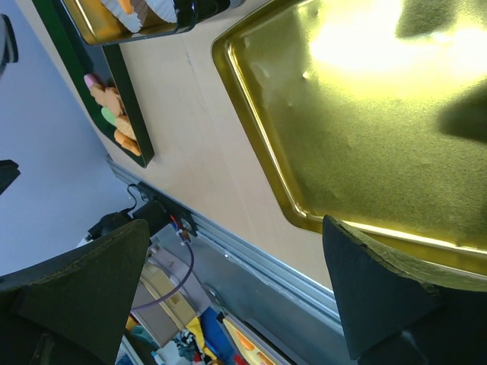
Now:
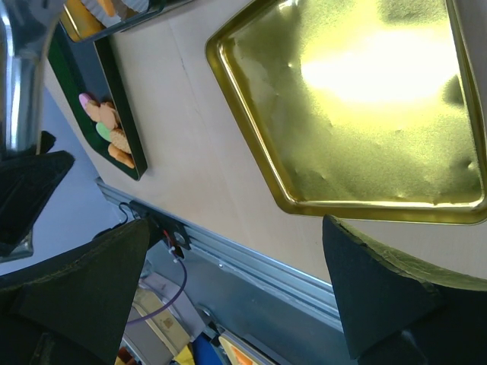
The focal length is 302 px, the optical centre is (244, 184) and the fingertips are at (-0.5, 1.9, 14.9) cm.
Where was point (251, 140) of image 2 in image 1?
[259, 148]
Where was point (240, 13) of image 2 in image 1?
[255, 13]
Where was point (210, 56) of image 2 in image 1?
[217, 56]
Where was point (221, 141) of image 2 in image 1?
[227, 141]
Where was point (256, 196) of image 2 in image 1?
[263, 200]
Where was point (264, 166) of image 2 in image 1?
[272, 175]
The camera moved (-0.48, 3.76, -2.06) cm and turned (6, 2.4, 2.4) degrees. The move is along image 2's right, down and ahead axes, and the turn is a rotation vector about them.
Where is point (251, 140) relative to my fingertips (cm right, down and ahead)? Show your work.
Same point in image 1: (259, 148)
Lens distortion: small
With the camera's turn undone = (259, 148) rotated by (-6, -2.4, -2.4) degrees = (245, 179)
Shift in y = 179 − 140 = 39 px
Pixels from centre = 179 − 184 = -5 px
Depth = (focal length × move down − pixels from centre × move ahead) ÷ shift = (302 × 3.76 − (-5) × (-2.06)) ÷ 39 = (1135.52 − 10.3) ÷ 39 = 1125.22 ÷ 39 = 28.9 cm
Right of the camera = (x − centre x) × depth ÷ focal length = (251 − 244) × 28.9 ÷ 302 = 0.7 cm
Down from the camera = (y − centre y) × depth ÷ focal length = (140 − 184) × 28.9 ÷ 302 = -4.2 cm
Offset = (right, down, depth) − fingertips = (0.7, -4.2, 28.9) − (-0.5, 1.9, 14.9) = (1.2, -6.1, 14.0) cm
Between the fingers? no
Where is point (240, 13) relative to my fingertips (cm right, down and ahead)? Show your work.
Same point in image 1: (255, 13)
Lens distortion: small
With the camera's turn undone = (255, 13) rotated by (-6, -2.4, -2.4) degrees = (236, 53)
Shift in y = 53 − 13 = 40 px
Pixels from centre = 53 − 184 = -131 px
Depth = (focal length × move down − pixels from centre × move ahead) ÷ shift = (302 × 3.76 − (-131) × (-2.06)) ÷ 40 = (1135.52 − 269.86) ÷ 40 = 865.66 ÷ 40 = 21.6 cm
Right of the camera ≈ -0.3 cm
Down from the camera ≈ -12.4 cm
Offset = (right, down, depth) − fingertips = (-0.3, -12.4, 21.6) − (-0.5, 1.9, 14.9) = (0.2, -14.3, 6.7) cm
Between the fingers? no
